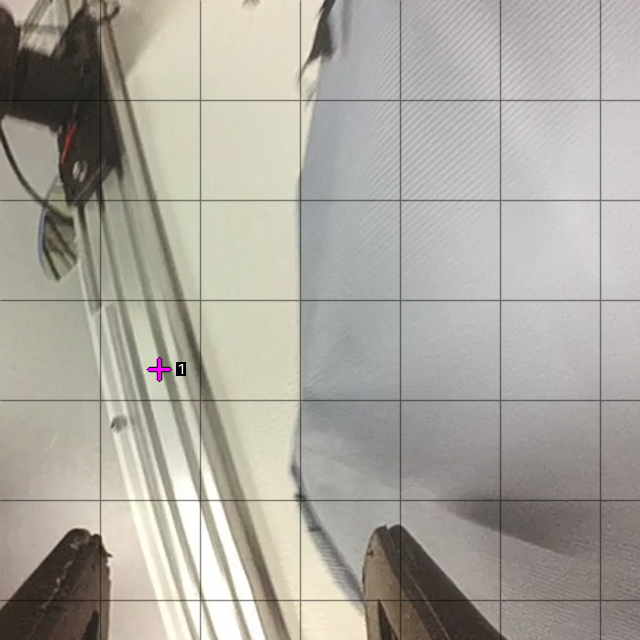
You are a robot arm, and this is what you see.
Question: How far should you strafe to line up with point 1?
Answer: Estimate: 5.3 cm left.

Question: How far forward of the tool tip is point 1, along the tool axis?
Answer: 21.9 cm from the fingertips.

